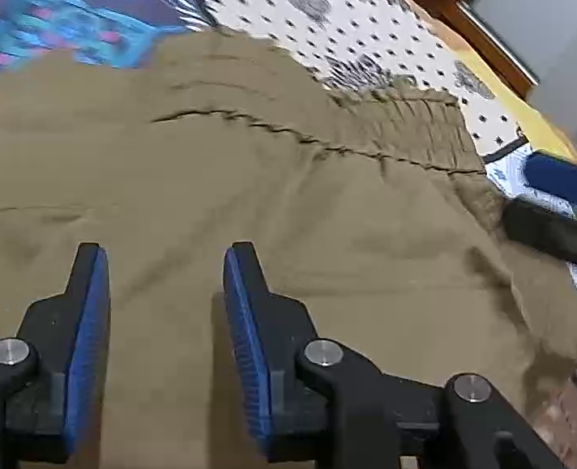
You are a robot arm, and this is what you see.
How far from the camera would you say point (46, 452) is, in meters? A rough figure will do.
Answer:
0.07 meters.
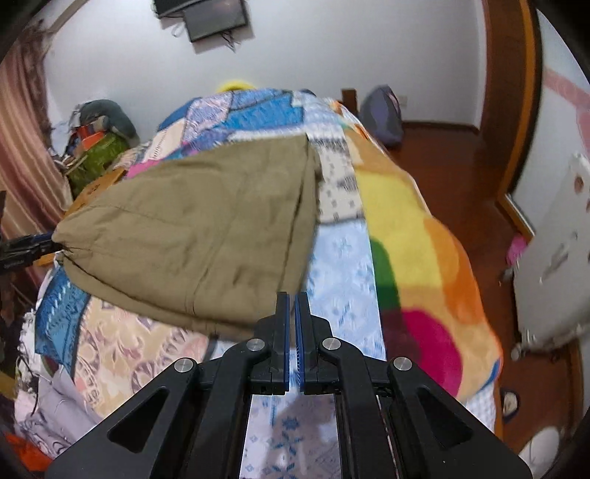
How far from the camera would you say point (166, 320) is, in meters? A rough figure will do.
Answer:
0.17 meters.
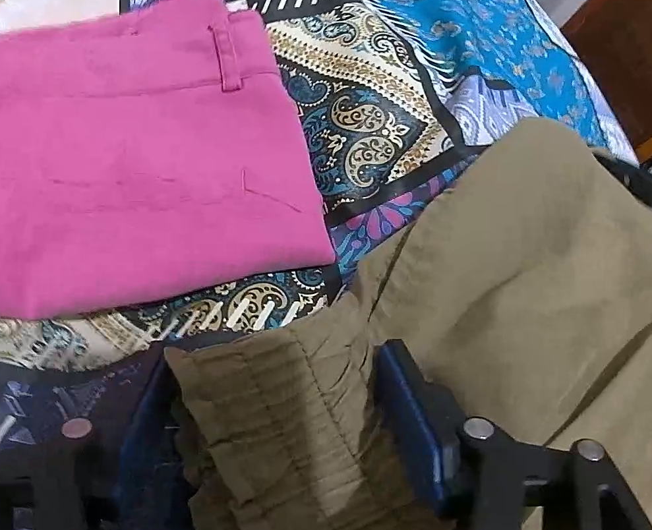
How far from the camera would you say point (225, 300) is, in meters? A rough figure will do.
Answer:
0.15 meters.
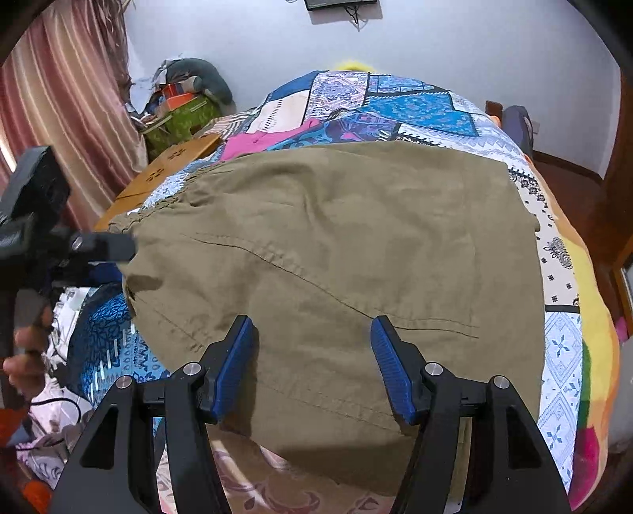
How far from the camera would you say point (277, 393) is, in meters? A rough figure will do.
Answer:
0.10 meters.
